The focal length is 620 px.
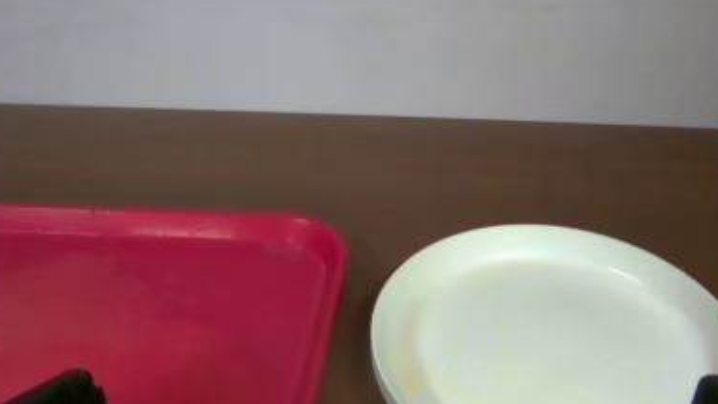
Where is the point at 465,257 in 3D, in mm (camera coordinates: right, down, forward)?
(66, 34, 374)

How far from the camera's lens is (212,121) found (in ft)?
2.061

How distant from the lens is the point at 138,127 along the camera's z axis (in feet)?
2.026

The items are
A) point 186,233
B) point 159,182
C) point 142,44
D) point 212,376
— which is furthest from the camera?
point 142,44

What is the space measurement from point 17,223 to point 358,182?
25.4 cm

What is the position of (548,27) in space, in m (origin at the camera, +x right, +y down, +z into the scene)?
(0.179, -0.165, 0.563)

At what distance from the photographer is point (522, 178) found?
509 mm

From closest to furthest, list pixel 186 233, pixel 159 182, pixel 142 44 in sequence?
pixel 186 233, pixel 159 182, pixel 142 44

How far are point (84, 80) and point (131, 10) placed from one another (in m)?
0.100

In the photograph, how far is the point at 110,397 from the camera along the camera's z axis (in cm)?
32.0

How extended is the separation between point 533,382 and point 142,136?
442mm

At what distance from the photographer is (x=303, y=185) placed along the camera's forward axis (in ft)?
1.658

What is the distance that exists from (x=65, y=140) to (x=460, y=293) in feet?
1.399

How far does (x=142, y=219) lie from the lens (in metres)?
0.446

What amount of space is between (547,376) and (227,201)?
0.280 m

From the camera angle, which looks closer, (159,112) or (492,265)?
(492,265)

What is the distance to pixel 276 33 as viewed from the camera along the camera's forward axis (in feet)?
1.978

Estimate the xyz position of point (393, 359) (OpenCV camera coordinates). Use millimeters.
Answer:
(18, 80, 314)

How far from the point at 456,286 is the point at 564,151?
0.245 meters

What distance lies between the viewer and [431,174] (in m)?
0.516

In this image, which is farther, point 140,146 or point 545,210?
point 140,146

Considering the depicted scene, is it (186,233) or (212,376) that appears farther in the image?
(186,233)

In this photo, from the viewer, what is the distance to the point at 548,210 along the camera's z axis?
0.463 meters
